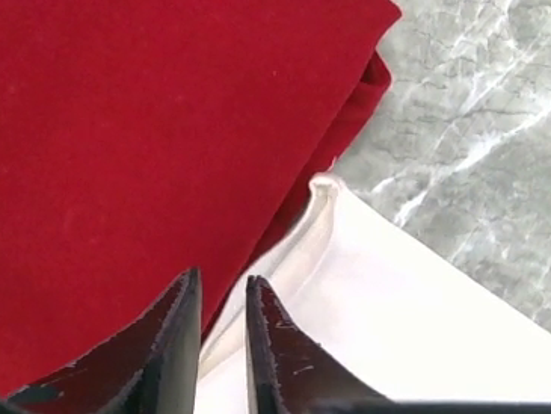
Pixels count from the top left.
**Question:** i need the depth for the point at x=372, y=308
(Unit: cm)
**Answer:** 26.3 centimeters

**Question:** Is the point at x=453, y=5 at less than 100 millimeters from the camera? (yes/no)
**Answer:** no

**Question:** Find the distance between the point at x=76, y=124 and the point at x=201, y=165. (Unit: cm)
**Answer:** 4.6 centimeters

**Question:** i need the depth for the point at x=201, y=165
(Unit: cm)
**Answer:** 21.0 centimeters

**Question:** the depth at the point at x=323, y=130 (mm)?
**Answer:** 216 millimeters

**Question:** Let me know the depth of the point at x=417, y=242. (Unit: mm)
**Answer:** 268 millimeters

